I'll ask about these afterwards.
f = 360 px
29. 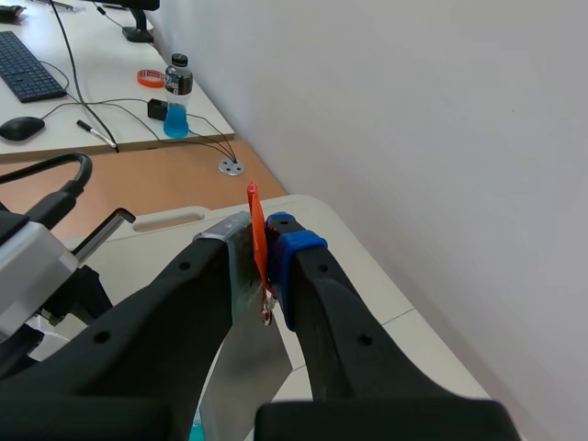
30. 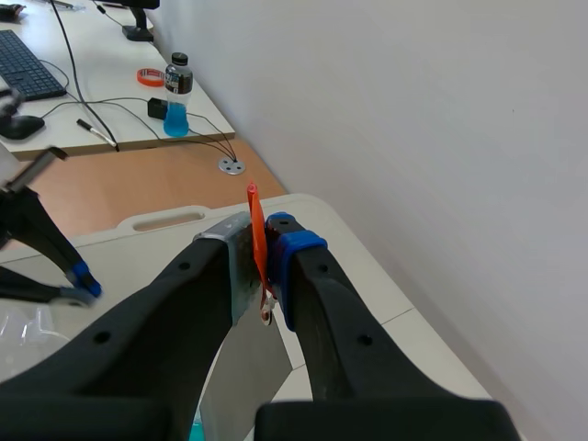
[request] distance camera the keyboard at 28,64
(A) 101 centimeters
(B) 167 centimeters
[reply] A
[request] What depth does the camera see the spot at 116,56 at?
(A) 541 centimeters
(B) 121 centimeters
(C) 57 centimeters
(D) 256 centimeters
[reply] B
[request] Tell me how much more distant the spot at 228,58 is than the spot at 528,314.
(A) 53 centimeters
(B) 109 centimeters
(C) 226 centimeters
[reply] A
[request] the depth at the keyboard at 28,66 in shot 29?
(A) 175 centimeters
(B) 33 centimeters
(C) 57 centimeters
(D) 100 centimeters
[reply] D
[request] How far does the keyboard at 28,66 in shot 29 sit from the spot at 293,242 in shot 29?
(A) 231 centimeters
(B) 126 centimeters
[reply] B
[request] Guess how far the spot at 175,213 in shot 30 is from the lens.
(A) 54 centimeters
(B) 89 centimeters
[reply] A
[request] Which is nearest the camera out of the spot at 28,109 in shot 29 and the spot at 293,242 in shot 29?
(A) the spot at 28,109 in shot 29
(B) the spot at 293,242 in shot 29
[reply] B
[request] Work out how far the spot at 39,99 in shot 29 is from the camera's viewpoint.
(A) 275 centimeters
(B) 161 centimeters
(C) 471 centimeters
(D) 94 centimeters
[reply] D
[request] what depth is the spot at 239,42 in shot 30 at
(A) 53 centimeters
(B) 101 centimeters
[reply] B
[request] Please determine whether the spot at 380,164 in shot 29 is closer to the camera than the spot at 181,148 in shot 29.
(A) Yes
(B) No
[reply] A
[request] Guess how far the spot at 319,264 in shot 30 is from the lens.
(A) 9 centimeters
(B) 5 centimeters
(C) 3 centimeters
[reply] A
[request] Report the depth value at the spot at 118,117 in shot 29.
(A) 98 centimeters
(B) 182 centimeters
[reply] A
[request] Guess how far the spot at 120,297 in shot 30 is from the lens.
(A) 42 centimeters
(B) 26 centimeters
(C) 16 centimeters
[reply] A
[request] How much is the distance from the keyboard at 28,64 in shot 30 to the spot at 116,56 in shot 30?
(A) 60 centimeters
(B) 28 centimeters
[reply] B
